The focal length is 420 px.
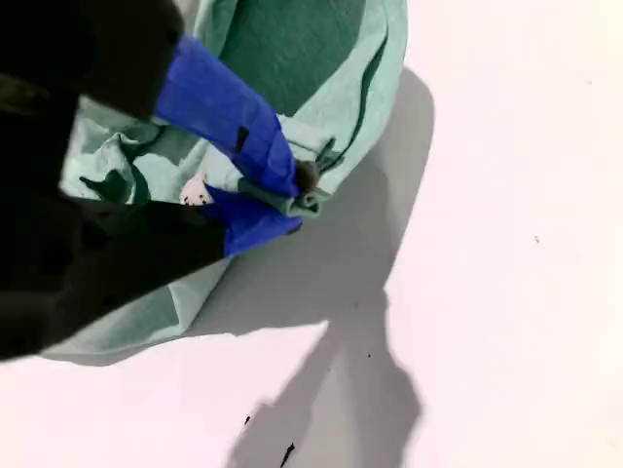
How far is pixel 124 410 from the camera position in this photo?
0.501 ft

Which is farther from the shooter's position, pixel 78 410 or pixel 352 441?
pixel 78 410

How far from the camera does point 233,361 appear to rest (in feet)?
0.453

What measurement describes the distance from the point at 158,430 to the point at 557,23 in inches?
7.38

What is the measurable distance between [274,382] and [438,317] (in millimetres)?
55

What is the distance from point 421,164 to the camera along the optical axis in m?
0.130

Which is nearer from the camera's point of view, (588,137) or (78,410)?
(588,137)

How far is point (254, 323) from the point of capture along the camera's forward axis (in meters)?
0.139

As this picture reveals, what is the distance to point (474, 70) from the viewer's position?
0.432 ft

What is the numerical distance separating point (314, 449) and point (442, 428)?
37 millimetres

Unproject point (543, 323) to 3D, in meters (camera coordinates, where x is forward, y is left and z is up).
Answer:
(0.103, -0.051, -0.026)

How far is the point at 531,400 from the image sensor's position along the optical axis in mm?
99

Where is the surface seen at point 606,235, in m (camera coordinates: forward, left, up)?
(0.103, -0.066, -0.003)

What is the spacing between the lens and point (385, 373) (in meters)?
0.115

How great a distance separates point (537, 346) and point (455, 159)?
6.0 cm

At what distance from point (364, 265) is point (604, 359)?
0.063 metres

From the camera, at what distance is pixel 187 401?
0.142 m

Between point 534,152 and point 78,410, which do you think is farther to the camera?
point 78,410

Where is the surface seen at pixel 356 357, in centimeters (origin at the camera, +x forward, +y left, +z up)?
(12.0, -0.7, -4.1)

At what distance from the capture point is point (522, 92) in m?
0.123

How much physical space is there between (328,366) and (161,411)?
2.60 inches
